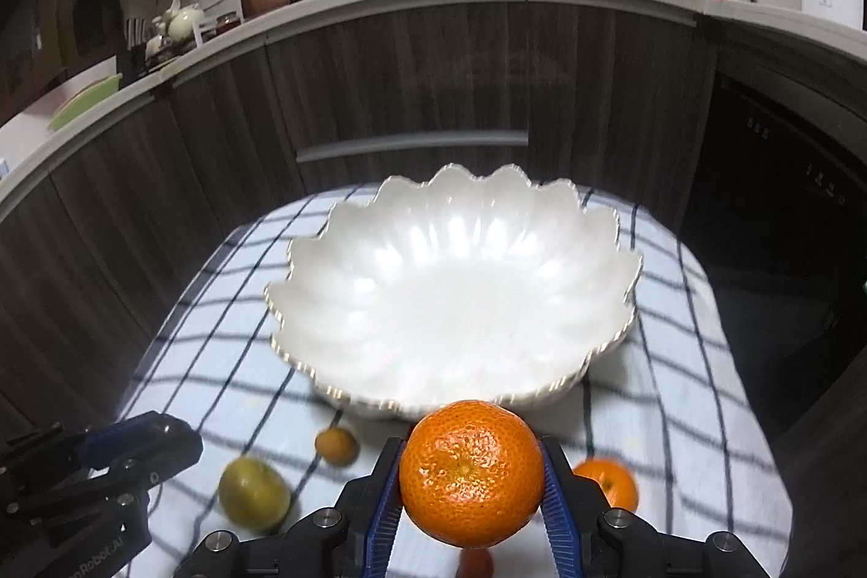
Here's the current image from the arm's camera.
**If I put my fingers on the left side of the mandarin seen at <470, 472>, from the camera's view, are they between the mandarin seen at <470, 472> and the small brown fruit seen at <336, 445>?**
yes

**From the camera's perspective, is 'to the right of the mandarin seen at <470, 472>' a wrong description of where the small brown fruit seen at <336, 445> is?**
yes

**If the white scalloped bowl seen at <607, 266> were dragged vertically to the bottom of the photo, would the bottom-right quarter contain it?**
yes

